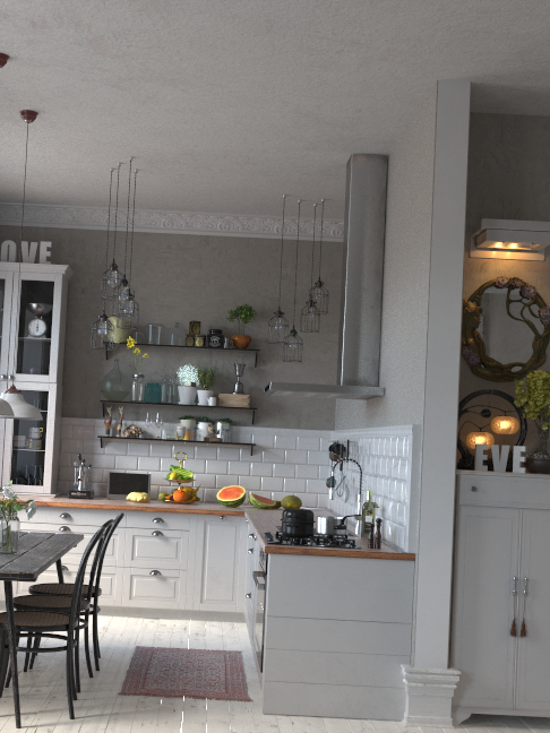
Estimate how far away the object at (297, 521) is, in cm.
538.6
